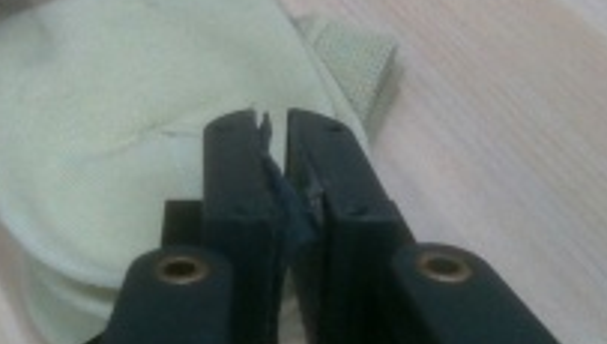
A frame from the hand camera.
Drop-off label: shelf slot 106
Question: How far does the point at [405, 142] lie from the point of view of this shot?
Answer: Roughly 0.16 m from the viewpoint.

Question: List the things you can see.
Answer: A pale green piece of fabric, a light wood-look surface and a dark two-fingered gripper.

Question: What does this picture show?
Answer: It shows a dark gripper in front of pale green fabric lying on a light, wood-grained surface.

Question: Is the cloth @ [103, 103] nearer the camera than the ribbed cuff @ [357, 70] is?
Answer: yes

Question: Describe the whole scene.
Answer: A pale green piece of fabric with a ribbed end lies on a light surface with a wood-like grain. The two dark fingers of a gripper reach in from the bottom, in front of the fabric. The picture is somewhat blurry.

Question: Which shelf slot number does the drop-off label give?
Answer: The label gives shelf slot 106.

